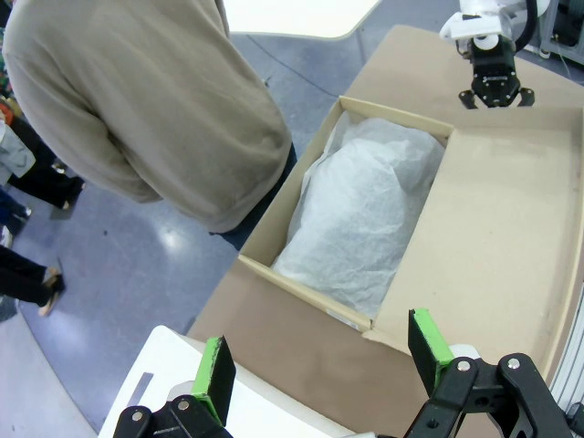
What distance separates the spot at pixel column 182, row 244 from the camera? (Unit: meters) Around 1.843 m.
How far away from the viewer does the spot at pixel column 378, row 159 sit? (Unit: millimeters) About 479 mm from the camera.
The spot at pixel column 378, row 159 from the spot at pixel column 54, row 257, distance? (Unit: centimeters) Best guess: 268.8 cm.
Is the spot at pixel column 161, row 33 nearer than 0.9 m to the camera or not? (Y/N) Y
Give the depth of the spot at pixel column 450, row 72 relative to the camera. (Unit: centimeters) About 66.5 cm.
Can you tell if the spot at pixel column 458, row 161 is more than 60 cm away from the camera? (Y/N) N
